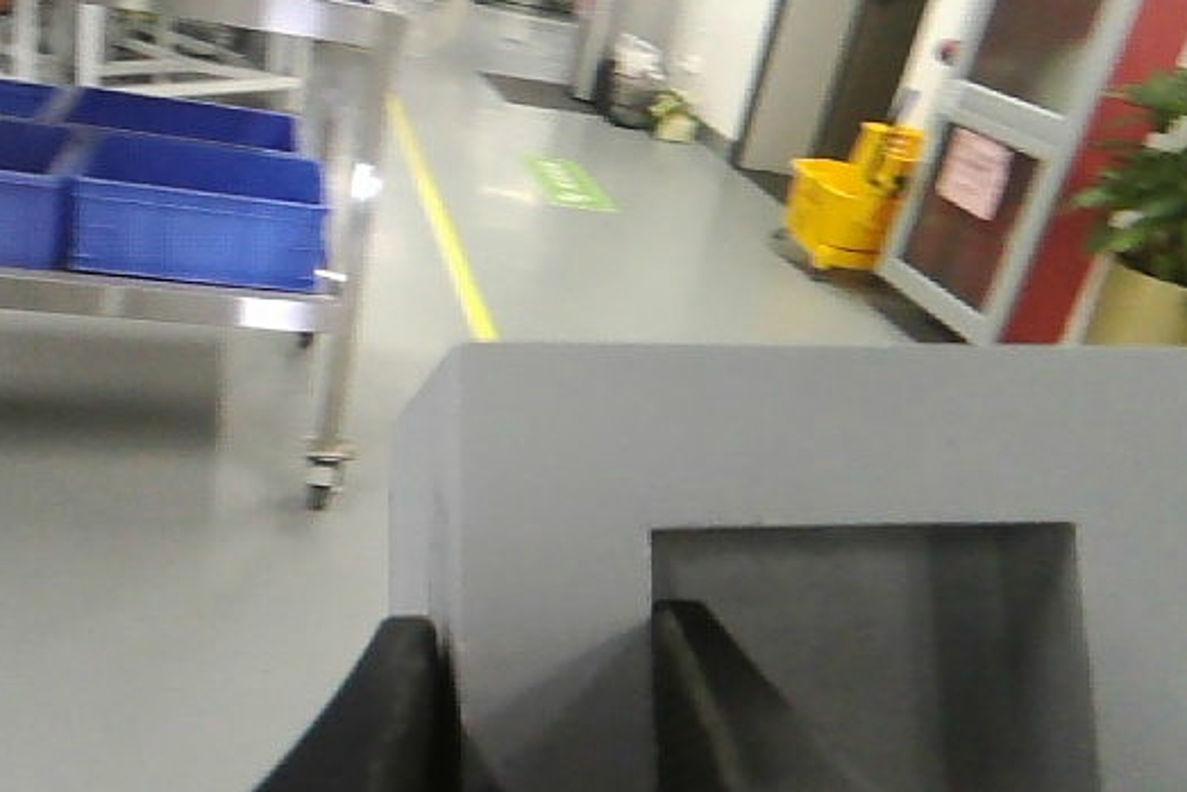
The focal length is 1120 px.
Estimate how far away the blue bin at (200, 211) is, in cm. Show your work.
Real size ~ 39.3 cm
Edges: (76, 200), (322, 223)
Size in pixels = sqrt((322 - 76)**2 + (223 - 200)**2) = 247 px
Distance = focal length * real size / size in pixels = 1120 * 39.3 / 247 = 178.2 cm
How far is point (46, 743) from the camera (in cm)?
144.4
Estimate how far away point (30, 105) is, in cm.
227.9
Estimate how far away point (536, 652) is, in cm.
11.4
